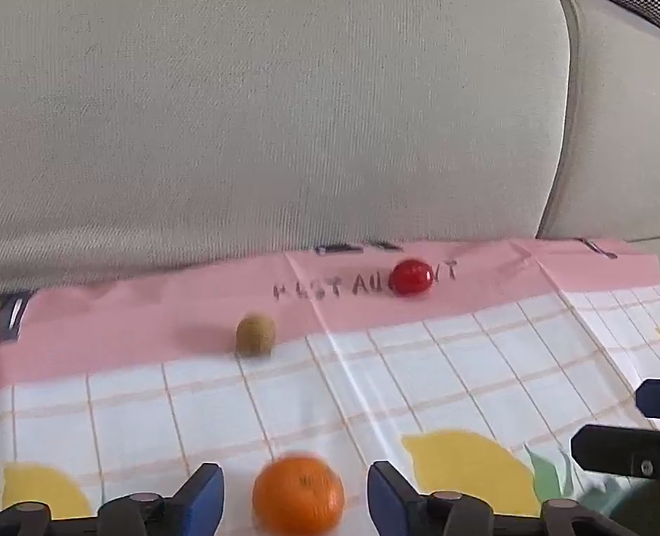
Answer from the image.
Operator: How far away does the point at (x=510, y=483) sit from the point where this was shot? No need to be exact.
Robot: 12 inches
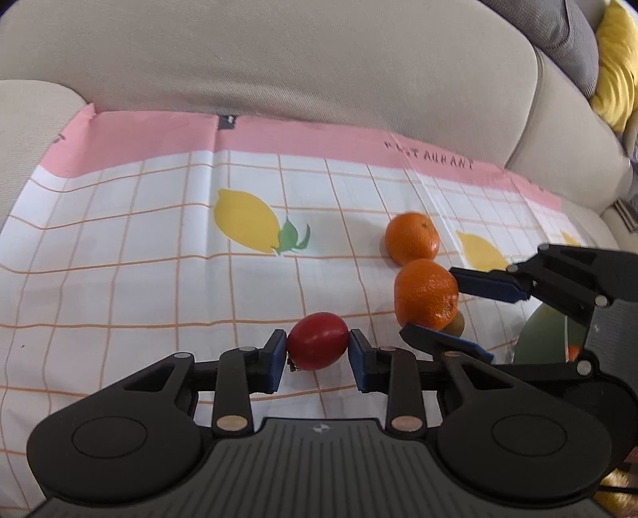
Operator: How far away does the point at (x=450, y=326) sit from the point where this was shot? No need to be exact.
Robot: 8 inches
